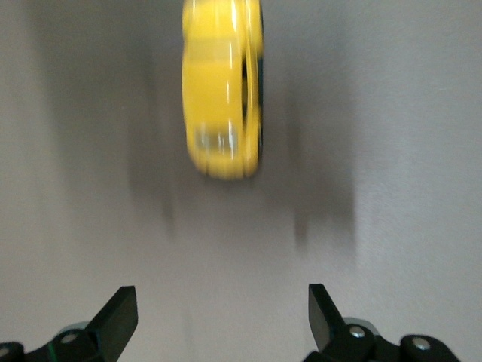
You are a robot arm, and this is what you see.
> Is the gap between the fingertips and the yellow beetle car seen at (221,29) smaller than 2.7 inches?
Nope.
